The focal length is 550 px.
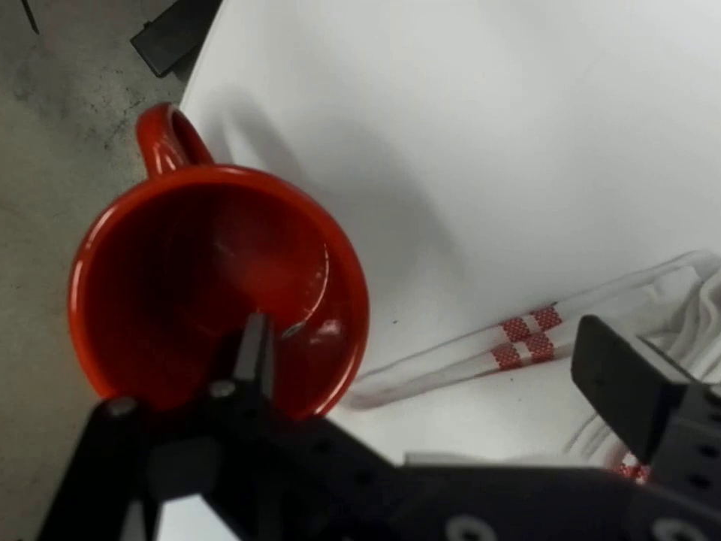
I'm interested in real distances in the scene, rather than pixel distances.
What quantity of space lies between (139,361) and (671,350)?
207 millimetres

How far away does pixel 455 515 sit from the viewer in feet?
0.25

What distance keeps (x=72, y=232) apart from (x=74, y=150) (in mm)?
148

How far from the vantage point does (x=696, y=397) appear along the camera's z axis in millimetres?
121

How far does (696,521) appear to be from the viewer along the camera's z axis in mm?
78

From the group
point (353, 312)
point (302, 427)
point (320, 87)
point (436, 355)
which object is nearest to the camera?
point (302, 427)

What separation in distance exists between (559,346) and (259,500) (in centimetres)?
17.5

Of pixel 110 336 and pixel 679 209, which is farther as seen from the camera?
pixel 679 209

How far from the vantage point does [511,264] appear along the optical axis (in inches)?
9.83

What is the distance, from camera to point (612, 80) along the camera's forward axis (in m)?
0.24

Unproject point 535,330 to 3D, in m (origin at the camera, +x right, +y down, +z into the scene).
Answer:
(0.076, 0.026, 0.247)

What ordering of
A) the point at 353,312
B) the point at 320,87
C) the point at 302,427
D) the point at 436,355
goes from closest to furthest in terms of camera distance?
the point at 302,427 < the point at 353,312 < the point at 320,87 < the point at 436,355

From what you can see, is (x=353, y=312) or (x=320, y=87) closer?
(x=353, y=312)

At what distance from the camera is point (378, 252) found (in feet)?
0.80

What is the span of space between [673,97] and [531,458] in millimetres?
164

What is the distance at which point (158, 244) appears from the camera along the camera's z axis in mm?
223

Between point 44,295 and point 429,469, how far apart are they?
1.08m

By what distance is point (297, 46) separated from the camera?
225mm

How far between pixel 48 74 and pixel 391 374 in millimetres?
946

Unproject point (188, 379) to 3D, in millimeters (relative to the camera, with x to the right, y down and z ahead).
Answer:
(-69, 43, 215)

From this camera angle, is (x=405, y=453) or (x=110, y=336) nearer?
(x=110, y=336)

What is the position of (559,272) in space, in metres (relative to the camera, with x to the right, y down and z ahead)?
(0.088, 0.001, 0.252)

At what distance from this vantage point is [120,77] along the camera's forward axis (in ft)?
3.03
